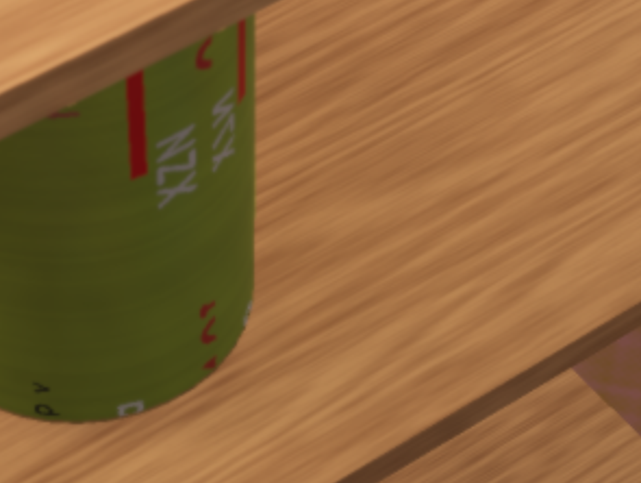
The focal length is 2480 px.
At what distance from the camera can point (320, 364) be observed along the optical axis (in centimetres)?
46.9

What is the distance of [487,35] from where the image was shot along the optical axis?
529 mm

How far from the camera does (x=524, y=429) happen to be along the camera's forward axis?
630mm

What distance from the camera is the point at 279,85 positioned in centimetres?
51.8

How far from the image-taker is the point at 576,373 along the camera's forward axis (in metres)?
0.653

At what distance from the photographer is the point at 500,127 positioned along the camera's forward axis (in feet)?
1.678
